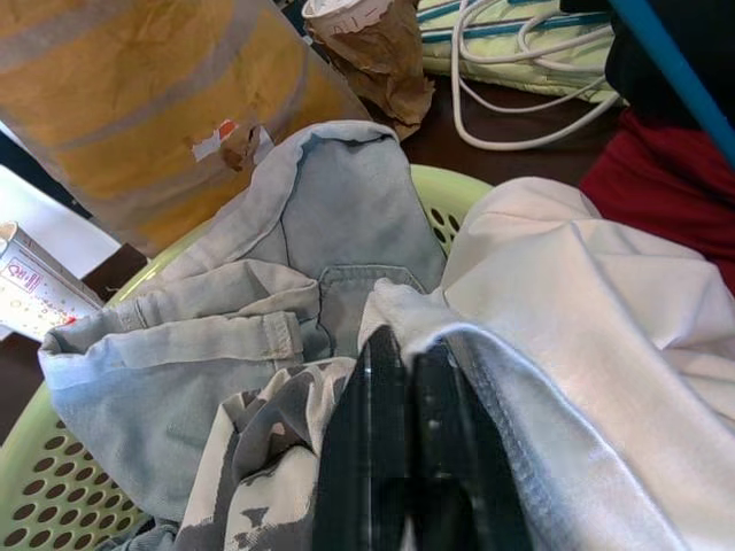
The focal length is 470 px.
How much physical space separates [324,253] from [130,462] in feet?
0.523

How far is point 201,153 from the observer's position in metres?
0.275

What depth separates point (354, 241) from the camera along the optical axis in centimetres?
27.2

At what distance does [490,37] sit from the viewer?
0.423 m

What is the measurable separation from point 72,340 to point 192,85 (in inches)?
6.26

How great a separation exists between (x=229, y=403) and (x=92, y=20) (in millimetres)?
186

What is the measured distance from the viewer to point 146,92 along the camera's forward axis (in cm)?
24.4

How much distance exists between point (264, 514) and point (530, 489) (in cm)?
10.2

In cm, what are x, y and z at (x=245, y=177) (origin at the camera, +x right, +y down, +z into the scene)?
(-7.8, -6.0, 29.6)

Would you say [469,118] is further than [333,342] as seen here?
Yes

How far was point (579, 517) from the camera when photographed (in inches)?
3.28

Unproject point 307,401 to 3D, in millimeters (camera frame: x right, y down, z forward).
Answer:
(-22, 47, 169)

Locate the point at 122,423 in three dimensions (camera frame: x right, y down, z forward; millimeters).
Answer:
(-137, 85, 259)

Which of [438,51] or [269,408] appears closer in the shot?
[269,408]

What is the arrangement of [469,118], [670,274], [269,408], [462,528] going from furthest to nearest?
1. [469,118]
2. [269,408]
3. [670,274]
4. [462,528]

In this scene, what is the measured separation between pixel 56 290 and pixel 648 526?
1.580ft

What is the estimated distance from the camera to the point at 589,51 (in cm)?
35.4

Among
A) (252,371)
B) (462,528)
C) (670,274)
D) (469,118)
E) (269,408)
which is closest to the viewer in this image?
(462,528)

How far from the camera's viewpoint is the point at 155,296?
28.2cm

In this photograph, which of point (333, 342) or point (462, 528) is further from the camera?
point (333, 342)

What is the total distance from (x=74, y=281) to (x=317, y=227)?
0.301 meters

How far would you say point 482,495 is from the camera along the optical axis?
6.4cm

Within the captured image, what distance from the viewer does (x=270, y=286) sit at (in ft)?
0.972
